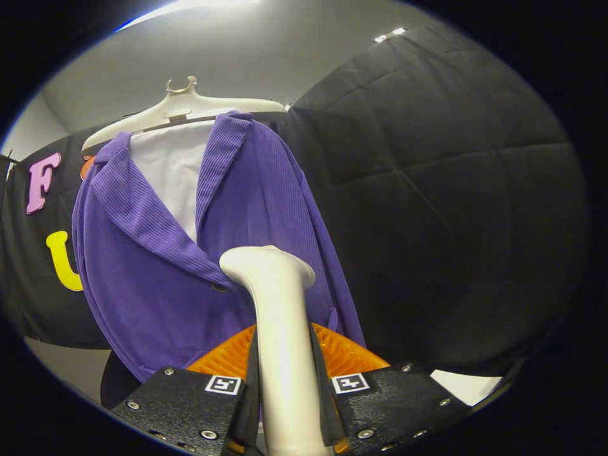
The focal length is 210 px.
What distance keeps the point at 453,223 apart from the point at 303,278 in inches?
19.09

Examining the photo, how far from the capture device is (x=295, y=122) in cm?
102.7

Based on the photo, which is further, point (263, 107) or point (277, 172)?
point (263, 107)

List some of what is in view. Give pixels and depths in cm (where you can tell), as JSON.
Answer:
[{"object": "white shirt", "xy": [172, 170], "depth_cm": 22.6}, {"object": "purple jacket", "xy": [203, 254], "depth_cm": 20.7}, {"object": "white hanger", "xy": [178, 111]}, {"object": "pale ceiling", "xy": [254, 51]}, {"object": "black quilted cloth wall", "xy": [444, 190], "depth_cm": 44.9}, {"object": "white steamer", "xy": [280, 329], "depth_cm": 10.8}]

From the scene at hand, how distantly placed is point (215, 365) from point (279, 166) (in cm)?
26.3

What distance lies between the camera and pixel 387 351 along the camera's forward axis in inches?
24.38

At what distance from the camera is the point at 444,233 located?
463 mm

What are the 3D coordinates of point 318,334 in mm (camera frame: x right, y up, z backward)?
(10, -77, -115)

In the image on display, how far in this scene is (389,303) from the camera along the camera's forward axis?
632mm

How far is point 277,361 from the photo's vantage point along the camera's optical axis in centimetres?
8.9

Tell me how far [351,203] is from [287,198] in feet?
1.764

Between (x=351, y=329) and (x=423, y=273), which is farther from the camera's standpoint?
(x=423, y=273)

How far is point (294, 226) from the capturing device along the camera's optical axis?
0.266 m

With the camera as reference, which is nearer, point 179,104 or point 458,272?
point 179,104

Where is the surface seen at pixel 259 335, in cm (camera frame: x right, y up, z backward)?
(-2.5, -7.5, -10.8)

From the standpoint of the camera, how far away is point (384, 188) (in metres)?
0.623

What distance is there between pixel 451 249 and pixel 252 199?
507mm

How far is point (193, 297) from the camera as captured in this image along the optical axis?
20.4 cm
